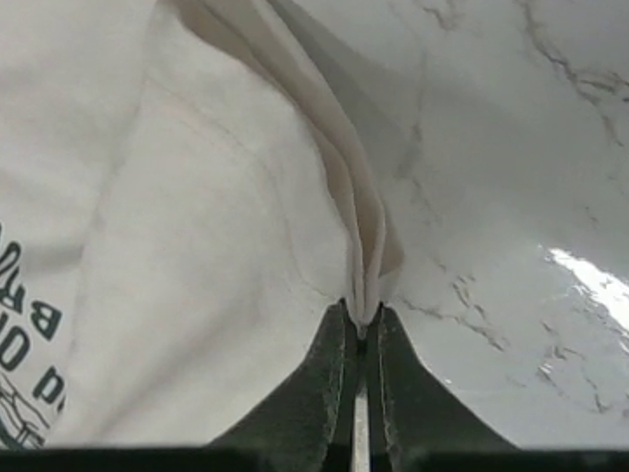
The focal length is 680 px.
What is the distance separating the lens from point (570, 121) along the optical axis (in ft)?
0.500

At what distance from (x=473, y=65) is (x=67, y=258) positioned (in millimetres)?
192

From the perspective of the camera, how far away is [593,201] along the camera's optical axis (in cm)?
15.5

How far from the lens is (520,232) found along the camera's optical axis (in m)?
0.169

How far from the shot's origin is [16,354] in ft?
1.102

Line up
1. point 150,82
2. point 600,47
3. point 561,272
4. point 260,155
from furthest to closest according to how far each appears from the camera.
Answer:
point 150,82, point 260,155, point 561,272, point 600,47

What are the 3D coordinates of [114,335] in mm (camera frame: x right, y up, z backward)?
(-75, -38, -266)

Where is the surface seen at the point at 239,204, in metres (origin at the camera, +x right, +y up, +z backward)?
(-0.023, 0.010, -0.212)

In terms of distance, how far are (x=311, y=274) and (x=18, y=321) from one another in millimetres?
188

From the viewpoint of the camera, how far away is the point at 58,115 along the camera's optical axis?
260mm

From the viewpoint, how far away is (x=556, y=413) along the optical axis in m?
0.179

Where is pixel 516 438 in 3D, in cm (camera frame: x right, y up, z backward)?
(5.7, -5.7, -18.8)

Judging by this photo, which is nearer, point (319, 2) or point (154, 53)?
point (319, 2)

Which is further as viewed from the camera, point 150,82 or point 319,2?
point 150,82

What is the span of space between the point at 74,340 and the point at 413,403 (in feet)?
0.737

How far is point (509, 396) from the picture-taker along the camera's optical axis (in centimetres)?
18.6

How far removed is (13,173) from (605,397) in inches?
9.50

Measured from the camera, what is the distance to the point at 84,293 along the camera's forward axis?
272mm

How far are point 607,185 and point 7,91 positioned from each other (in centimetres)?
22.6

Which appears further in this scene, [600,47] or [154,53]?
[154,53]

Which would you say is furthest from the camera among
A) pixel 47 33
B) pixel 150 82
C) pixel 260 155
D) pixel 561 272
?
pixel 47 33

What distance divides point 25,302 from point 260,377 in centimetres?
14.2

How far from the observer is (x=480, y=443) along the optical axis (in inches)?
2.98
